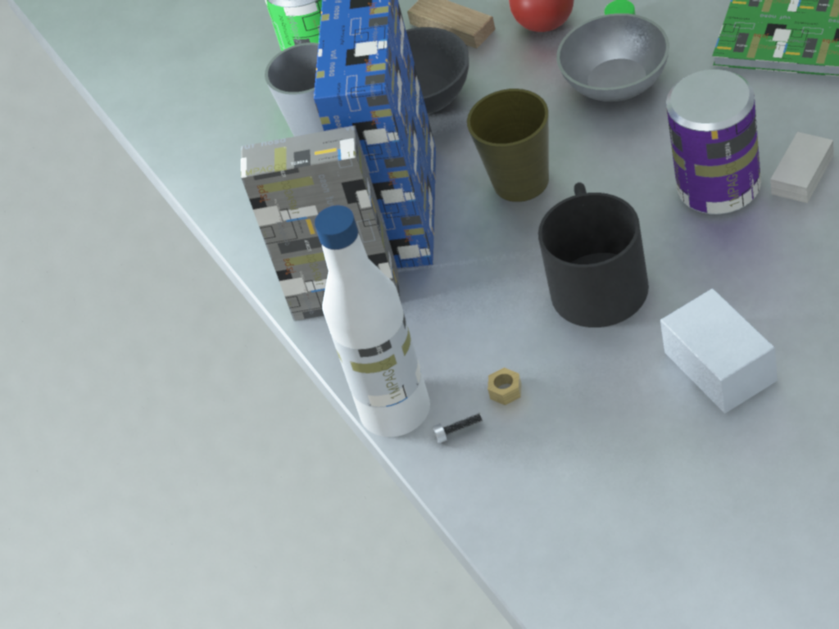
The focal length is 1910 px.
**How do point column 283, row 556 and the block near column 802, row 167 compare, which is closer to the camera?**
The block near column 802, row 167.

**With the bolt near column 455, row 427 as zero, what's the depth of point column 352, row 523 (m)? No need to be exact.**
1.0 m.

**In three-dimensional space, how far apart are the mug near column 589, row 242 and the block near column 802, row 167 (m)? No need to be exact.**
0.2 m.

**How far does point column 533, row 184 sit from the nut near column 501, row 380 (m)? No need to be exact.**
0.2 m.

**Estimate the real-world distance between the bolt near column 455, row 427 and point column 283, row 556. (Unit: m) No need to be exact.**
1.0 m.

**depth of the nut near column 501, row 380
(Unit: m) No need to be exact.**
1.6 m.

**how far away is point column 762, row 226 from the camera in this shot
(Unit: m) No need to be exact.**
1.7 m.

